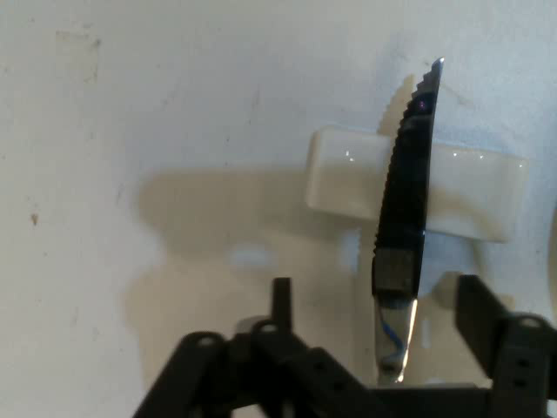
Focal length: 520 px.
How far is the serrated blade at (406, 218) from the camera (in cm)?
18.5
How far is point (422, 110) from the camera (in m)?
0.188
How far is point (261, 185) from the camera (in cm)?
21.7
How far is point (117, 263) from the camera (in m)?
0.228
